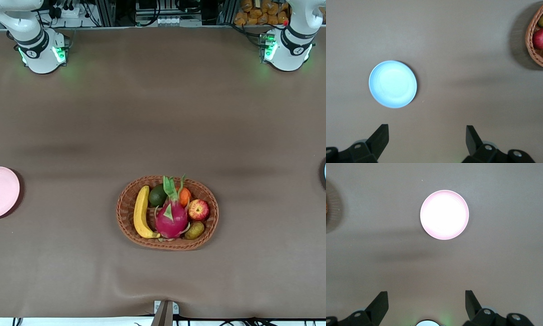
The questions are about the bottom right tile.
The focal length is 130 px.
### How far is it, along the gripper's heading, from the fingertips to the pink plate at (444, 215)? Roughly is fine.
Still 0.40 metres.

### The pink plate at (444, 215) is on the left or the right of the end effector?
From what I can see, right.

